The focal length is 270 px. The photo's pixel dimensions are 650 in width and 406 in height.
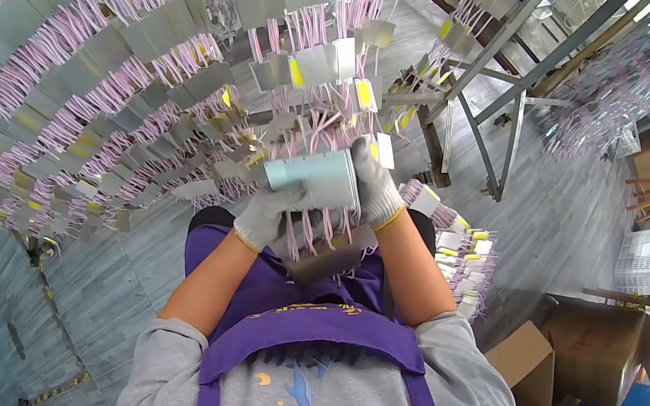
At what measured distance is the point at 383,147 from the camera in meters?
0.517

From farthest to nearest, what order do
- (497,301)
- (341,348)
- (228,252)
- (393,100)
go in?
(497,301) → (393,100) → (228,252) → (341,348)

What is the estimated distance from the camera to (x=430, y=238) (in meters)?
0.623

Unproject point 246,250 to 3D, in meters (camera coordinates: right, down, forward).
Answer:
(-0.116, 0.070, 0.389)

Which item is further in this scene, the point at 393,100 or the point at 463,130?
the point at 463,130

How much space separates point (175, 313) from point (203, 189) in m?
0.600

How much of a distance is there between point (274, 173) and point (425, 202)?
0.624 metres

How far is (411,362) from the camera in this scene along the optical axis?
0.230 meters

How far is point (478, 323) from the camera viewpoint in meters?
0.911

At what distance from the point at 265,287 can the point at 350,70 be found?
0.446 meters

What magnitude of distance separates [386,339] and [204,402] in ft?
0.616

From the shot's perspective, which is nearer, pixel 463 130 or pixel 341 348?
pixel 341 348

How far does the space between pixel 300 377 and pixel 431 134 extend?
0.900m

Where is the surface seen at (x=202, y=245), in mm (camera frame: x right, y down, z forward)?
(-269, 92, 555)

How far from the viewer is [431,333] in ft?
1.037

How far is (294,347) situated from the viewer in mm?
254

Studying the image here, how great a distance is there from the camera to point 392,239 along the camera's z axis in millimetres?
406

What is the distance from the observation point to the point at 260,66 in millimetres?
401

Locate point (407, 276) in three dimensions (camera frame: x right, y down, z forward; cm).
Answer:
(12.6, 11.0, 39.0)

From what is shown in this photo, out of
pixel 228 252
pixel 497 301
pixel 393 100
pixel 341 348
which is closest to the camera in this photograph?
pixel 341 348

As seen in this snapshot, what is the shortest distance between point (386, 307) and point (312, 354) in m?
0.293

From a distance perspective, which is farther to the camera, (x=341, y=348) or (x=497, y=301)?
(x=497, y=301)

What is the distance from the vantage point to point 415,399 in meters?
0.187
